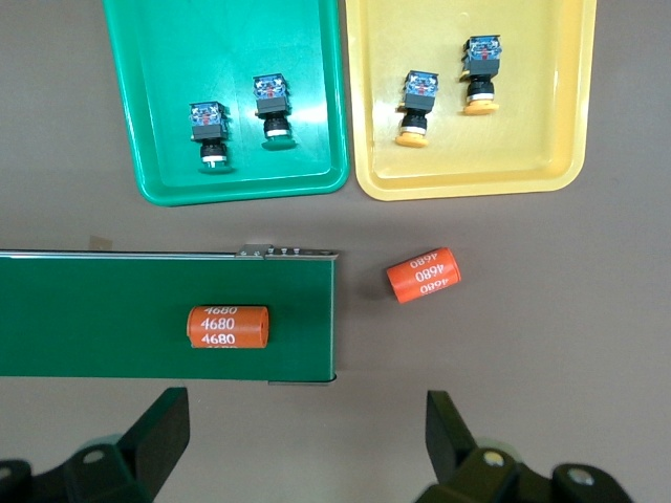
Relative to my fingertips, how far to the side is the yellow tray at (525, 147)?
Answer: right: 9.5 inches
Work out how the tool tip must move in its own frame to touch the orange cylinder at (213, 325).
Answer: left: 4.8 inches, down: 2.0 inches, forward: 10.8 inches
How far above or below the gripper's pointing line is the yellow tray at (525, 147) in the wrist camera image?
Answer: up: 5.9 inches
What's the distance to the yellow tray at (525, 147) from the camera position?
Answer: 19.2 inches
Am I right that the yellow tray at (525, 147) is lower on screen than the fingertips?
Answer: no
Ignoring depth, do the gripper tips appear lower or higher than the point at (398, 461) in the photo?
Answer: higher
